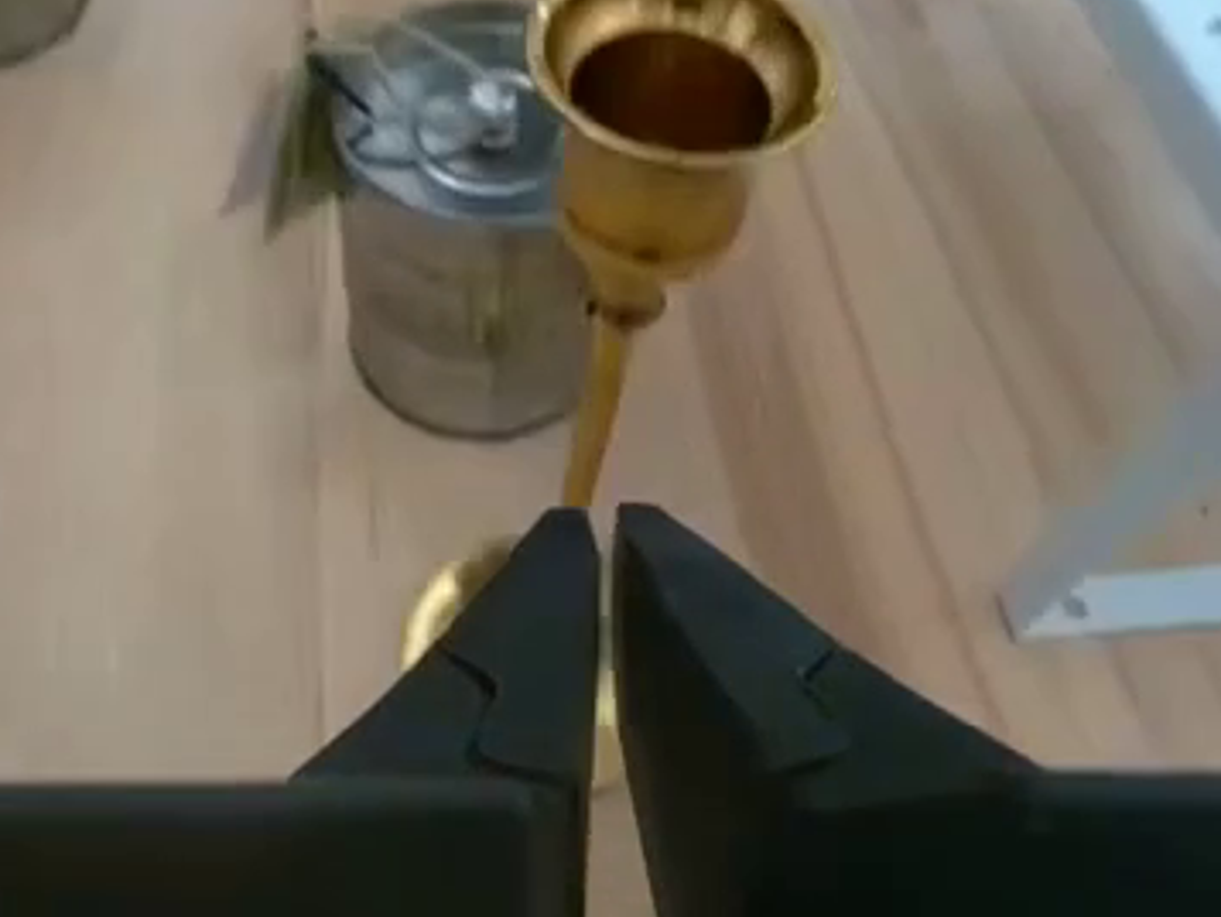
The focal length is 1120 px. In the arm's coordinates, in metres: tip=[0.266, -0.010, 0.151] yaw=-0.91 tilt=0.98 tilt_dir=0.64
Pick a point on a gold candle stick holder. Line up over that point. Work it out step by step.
Gold candle stick holder: pixel (672, 46)
Where the gripper would land: (525, 893)
Gap right in the image ≈ 0.008 m
Gap up in the image ≈ 0.054 m
Image right, in the arm's axes = (cos(yaw), sin(yaw)) = (cos(-0.91), sin(-0.91)) = (0.614, -0.790)
Image up, in the arm's axes = (-sin(yaw), cos(yaw)) = (0.790, 0.614)
Move = gap right · image right + gap up · image up = 0.008 · (0.614, -0.790) + 0.054 · (0.790, 0.614) = (0.048, 0.027) m
Target = tip + move = (0.266, -0.010) + (0.048, 0.027) = (0.314, 0.017) m
Distance to move = √(0.048² + 0.027²) = 0.055 m
Lined up to begin with (within 0.02 m)? 0.055 ≥ 0.02, so no
